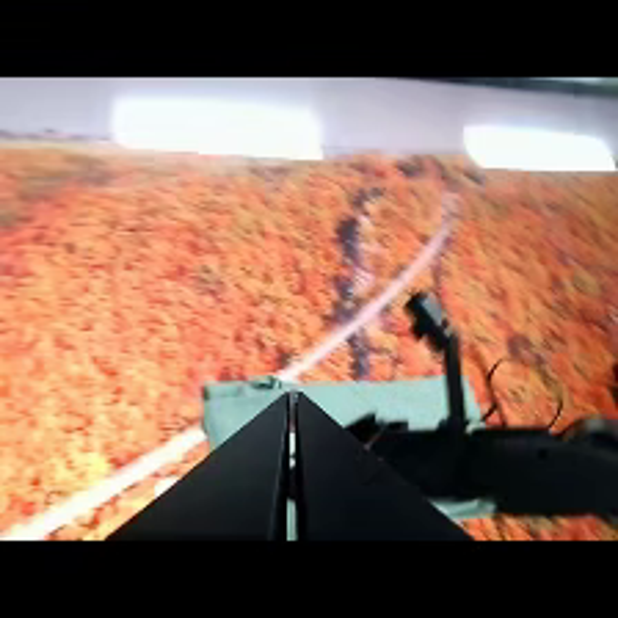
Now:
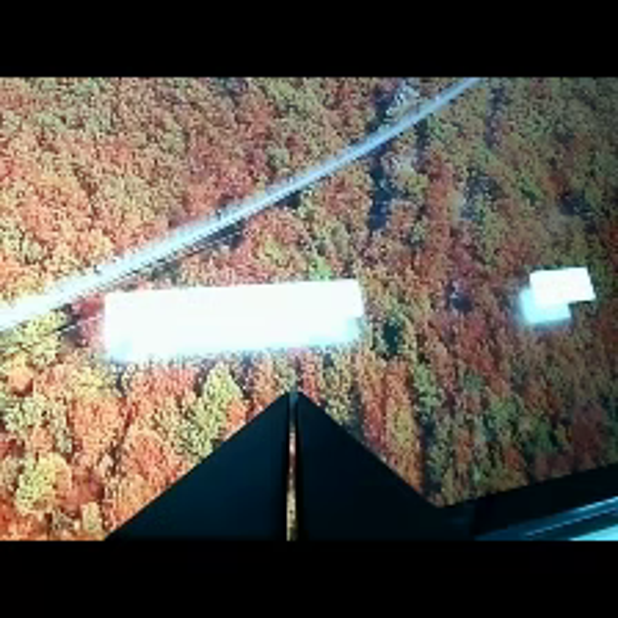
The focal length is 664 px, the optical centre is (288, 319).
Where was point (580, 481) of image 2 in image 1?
out of view
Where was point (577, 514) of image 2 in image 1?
out of view
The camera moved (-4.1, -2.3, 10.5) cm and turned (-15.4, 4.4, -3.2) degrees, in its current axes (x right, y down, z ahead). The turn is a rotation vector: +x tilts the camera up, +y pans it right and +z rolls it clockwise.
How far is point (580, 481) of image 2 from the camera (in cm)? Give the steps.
Match in image 1: out of view, so can't triangulate
Depth ~ 69.1 cm
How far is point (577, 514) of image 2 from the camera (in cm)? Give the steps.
Match in image 1: out of view, so can't triangulate
Depth ~ 68.3 cm
